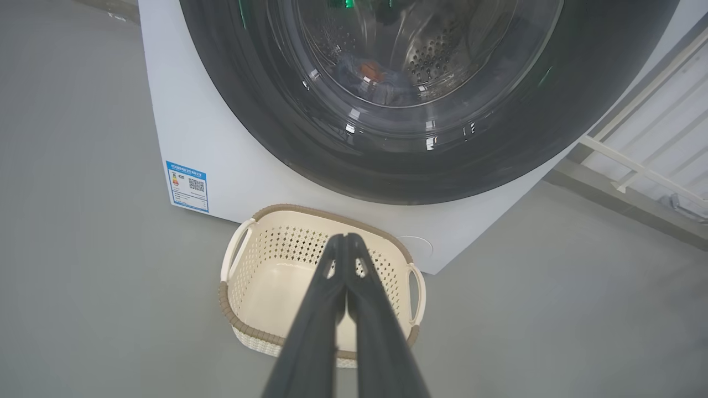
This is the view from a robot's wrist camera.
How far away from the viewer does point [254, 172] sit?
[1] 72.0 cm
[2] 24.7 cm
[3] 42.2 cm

[3] 42.2 cm

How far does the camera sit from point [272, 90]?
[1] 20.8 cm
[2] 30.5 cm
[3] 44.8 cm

[2] 30.5 cm

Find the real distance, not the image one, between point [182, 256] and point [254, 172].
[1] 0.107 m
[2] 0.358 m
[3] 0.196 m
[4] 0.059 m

[3] 0.196 m

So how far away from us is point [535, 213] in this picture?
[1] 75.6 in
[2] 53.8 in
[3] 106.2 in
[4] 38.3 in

[4] 38.3 in

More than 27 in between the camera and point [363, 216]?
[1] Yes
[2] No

[2] No

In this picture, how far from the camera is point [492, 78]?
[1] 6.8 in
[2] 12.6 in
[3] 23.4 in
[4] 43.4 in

[2] 12.6 in

